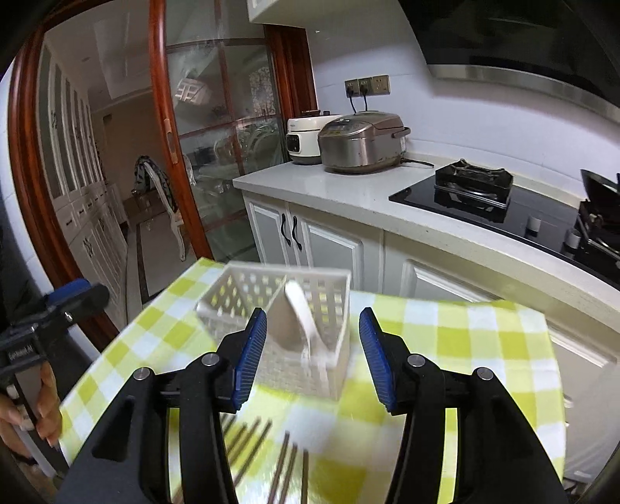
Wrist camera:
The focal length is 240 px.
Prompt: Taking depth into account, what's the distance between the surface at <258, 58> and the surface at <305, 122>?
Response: about 61.0 cm

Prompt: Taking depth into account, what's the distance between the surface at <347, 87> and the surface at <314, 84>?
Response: about 24.9 cm

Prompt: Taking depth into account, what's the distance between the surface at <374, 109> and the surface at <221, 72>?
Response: about 80.0 cm

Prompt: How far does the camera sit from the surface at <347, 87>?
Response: about 98.2 cm

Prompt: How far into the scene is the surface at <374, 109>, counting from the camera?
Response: about 95.0 cm

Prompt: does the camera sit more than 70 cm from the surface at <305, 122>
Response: yes

